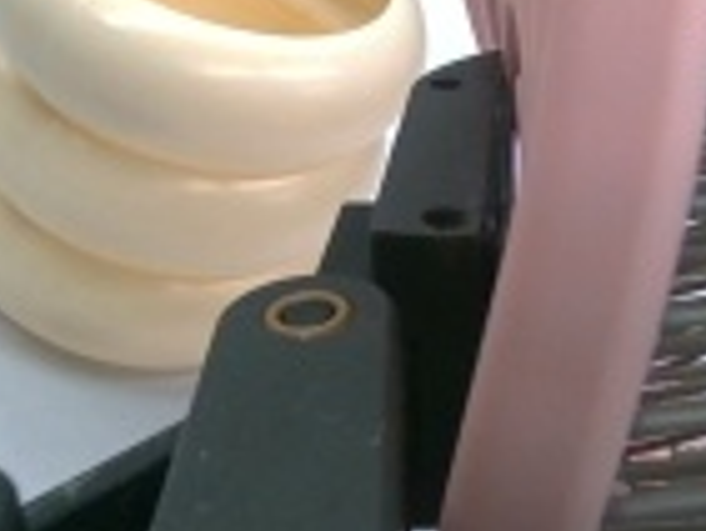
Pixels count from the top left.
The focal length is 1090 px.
In camera coordinates, the spot at pixel (122,378) has a depth of 11.3 in.
Of the pair the spot at pixel (222,62) and the spot at pixel (358,368), the one farther out is the spot at pixel (222,62).
The camera sees the spot at pixel (558,37) at a depth of 2.4 in.
The depth of the spot at pixel (92,187) is 9.8 in.
